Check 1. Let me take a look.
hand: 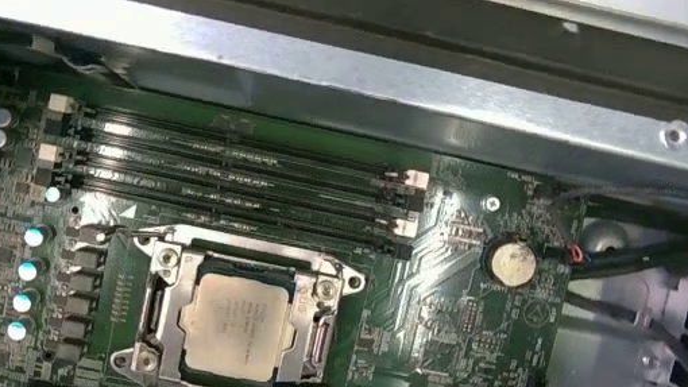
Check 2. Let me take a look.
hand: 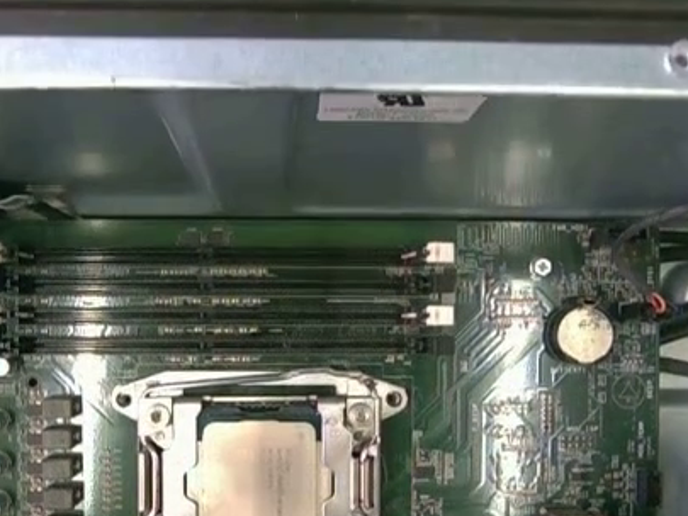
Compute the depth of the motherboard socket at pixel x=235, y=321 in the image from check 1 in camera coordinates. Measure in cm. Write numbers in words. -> Twenty-three centimetres
